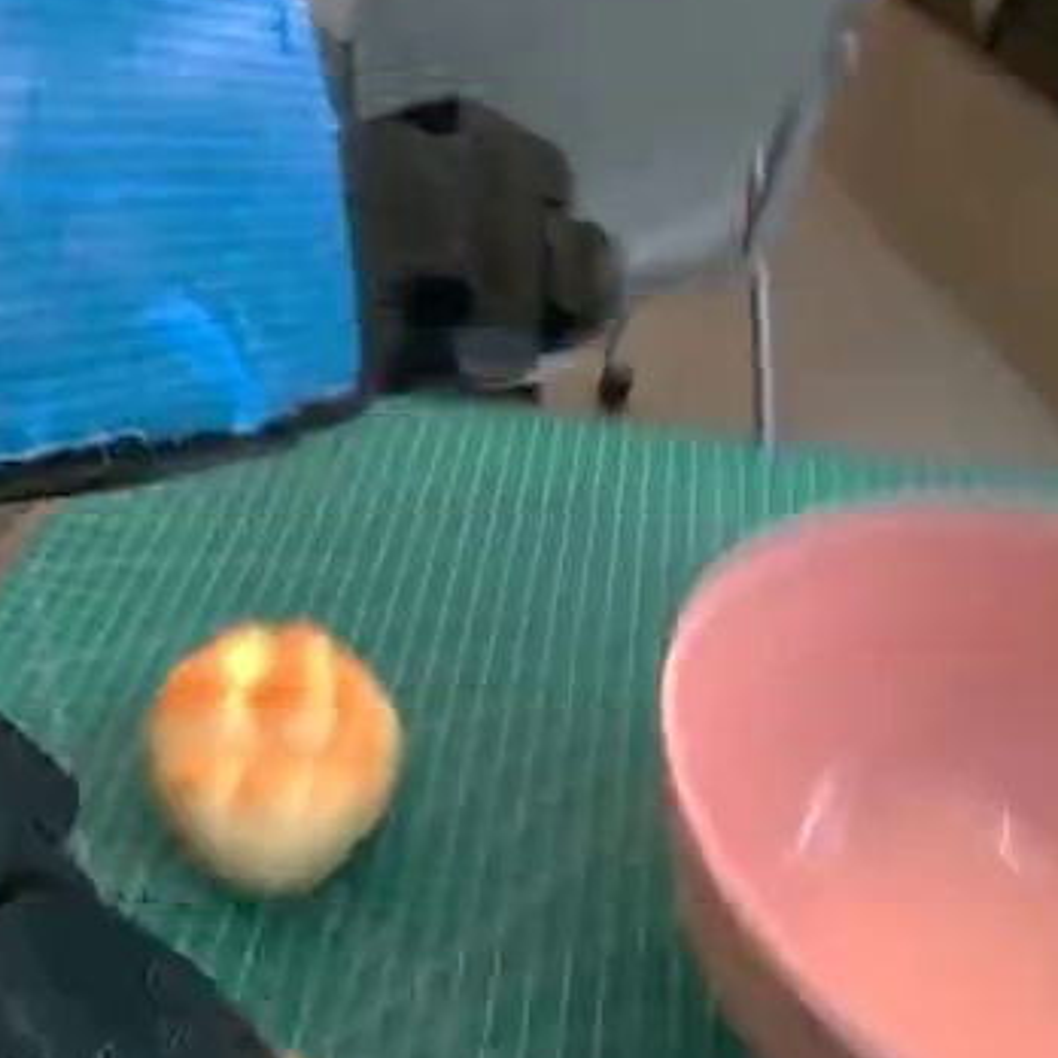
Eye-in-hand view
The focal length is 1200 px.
(1) will need to grip the round bun at (272, 755), how wide is it
(in cm)
Solution: 7.4 centimetres
(2) What is the depth value of the bowl at (1001, 855) (cm)?
Solution: 33.6 centimetres
